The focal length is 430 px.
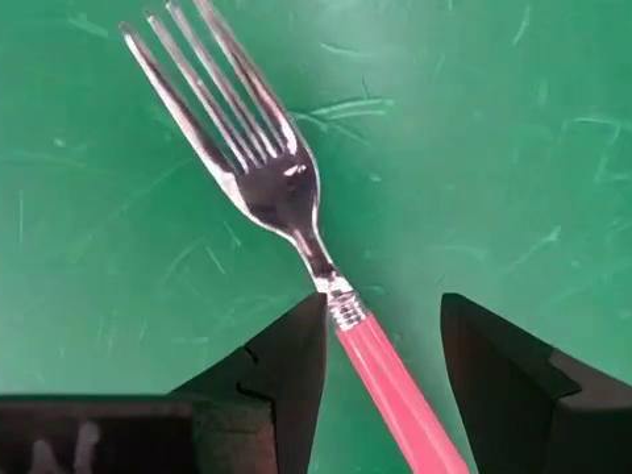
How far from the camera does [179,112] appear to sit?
0.118 m

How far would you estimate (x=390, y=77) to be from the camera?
0.415 feet

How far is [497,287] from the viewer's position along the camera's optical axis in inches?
5.92

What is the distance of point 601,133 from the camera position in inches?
5.33

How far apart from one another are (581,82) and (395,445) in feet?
0.485

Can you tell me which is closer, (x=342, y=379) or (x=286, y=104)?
(x=286, y=104)

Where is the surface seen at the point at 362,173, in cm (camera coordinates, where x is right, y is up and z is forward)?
(1.5, 2.0, 13.5)

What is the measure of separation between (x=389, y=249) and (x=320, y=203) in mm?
28

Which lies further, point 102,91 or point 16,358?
point 16,358

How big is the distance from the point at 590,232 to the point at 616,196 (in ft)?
0.049

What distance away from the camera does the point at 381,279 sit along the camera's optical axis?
0.481ft

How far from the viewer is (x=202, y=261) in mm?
140

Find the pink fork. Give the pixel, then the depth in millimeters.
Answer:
(294, 231), 125 millimeters

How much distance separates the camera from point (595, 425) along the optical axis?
0.048 metres

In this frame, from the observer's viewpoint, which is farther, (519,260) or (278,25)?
(519,260)

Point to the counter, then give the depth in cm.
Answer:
(603, 157), 13.8 cm

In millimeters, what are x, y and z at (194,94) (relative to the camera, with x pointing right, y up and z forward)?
(-33, 39, 121)

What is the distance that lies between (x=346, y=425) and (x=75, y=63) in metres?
0.149

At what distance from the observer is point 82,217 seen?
0.134m
